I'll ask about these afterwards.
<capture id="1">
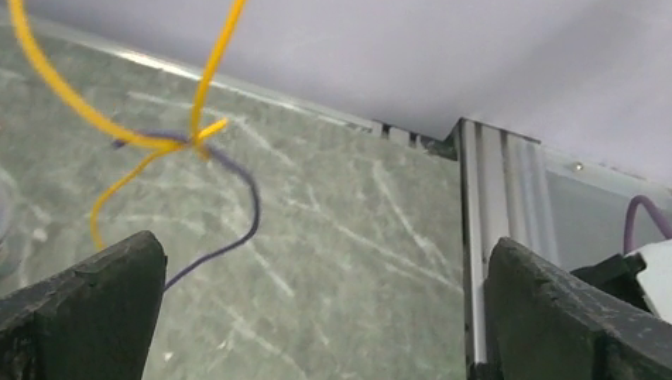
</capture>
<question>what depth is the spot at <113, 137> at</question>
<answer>48.9 cm</answer>
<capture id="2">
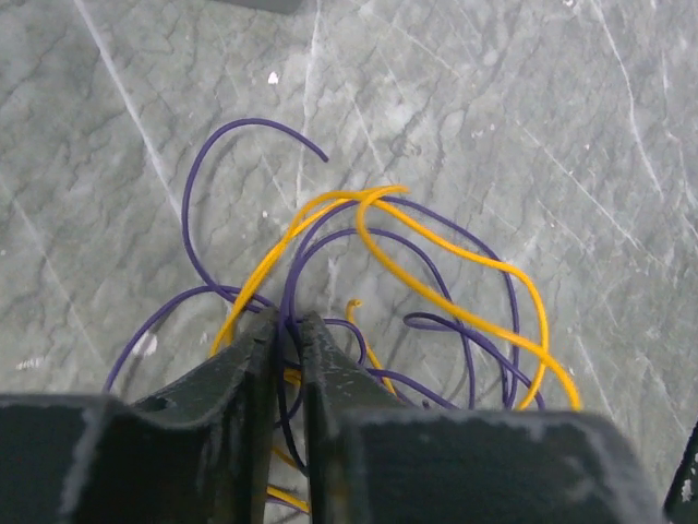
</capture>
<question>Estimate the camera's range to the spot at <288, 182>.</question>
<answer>16.0 cm</answer>
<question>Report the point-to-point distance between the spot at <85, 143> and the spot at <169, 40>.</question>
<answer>4.4 cm</answer>
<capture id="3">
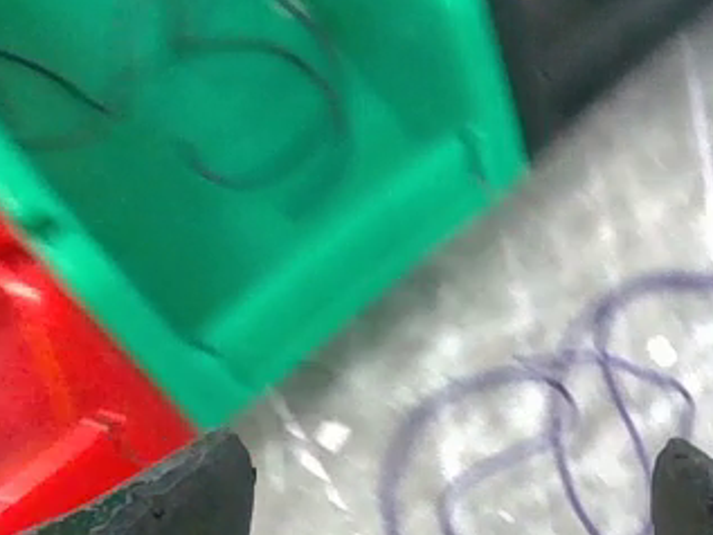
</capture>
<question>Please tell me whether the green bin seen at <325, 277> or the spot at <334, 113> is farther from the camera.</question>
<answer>the spot at <334, 113></answer>
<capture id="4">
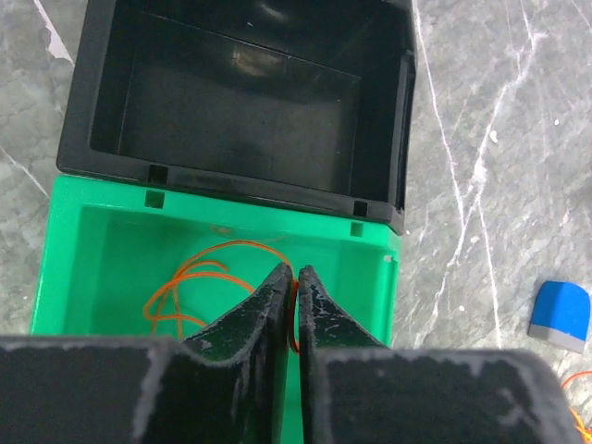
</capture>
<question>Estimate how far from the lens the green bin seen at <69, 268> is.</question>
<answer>14.7 cm</answer>
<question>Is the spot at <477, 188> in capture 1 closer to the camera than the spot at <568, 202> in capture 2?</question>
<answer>no</answer>
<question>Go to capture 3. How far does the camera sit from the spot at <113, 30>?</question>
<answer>31.2 cm</answer>
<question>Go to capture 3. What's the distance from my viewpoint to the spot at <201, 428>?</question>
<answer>26.0 cm</answer>
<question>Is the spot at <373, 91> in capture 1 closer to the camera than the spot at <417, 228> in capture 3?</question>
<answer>no</answer>
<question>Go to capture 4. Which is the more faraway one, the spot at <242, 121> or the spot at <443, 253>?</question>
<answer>the spot at <443, 253></answer>
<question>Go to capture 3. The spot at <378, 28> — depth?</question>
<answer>28.4 cm</answer>
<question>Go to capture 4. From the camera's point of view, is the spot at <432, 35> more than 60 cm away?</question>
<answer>no</answer>
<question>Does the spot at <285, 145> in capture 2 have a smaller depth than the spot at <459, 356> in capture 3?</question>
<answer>yes</answer>
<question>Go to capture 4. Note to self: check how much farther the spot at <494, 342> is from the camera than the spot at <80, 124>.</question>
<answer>15.8 cm</answer>
